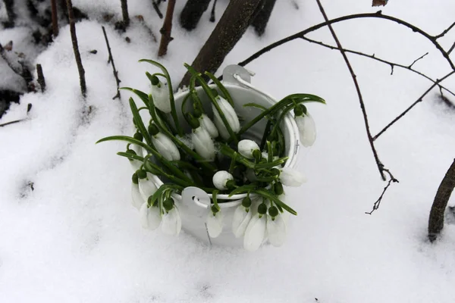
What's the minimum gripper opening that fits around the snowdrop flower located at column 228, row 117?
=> 0.5 inches
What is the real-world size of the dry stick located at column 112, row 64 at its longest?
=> 2.1 inches
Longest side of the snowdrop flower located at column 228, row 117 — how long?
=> 1.0 inches
